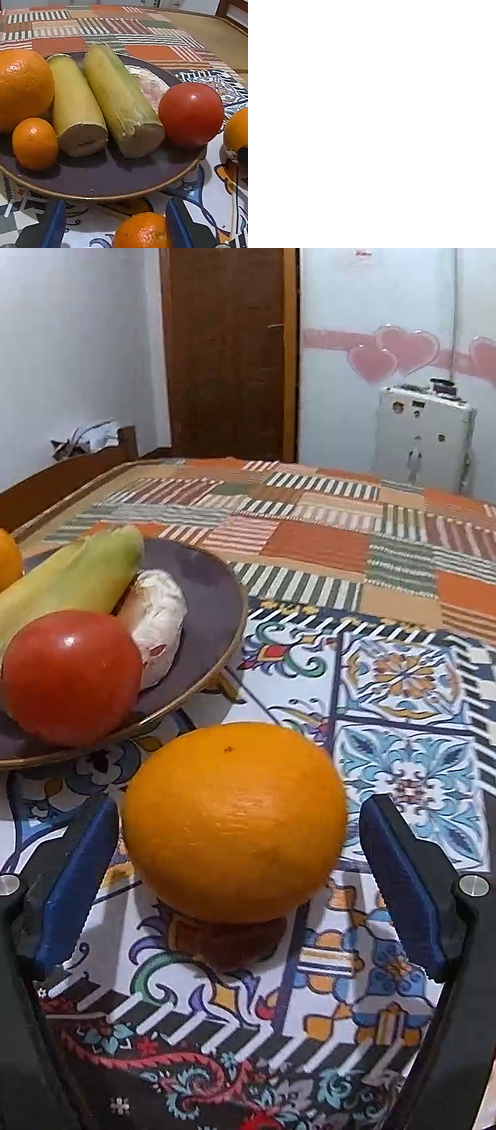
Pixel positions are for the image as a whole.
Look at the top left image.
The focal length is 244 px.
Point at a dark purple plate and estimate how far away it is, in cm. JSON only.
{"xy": [92, 181], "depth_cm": 15.7}
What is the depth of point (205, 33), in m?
1.078
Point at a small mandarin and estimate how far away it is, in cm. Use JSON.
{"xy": [143, 245], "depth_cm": 11.0}
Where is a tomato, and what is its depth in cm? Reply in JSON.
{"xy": [191, 114], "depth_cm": 15.5}
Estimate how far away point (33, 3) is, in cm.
170.2
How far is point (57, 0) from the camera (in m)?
1.465
